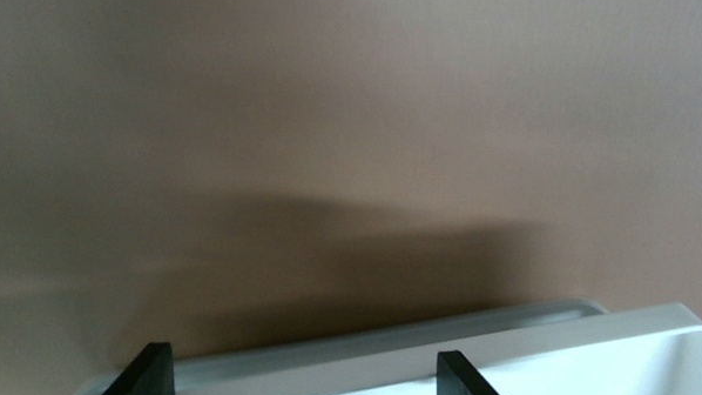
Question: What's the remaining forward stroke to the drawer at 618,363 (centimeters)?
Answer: 2.7

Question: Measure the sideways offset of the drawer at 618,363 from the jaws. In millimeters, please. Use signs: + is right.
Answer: 130

